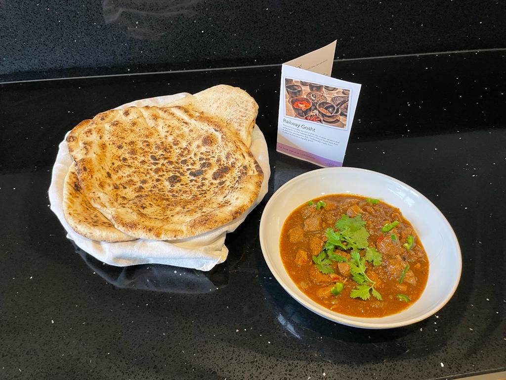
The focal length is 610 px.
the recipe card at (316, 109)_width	9.5 cm
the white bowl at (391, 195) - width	23.7 cm
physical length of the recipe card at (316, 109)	14.1 cm
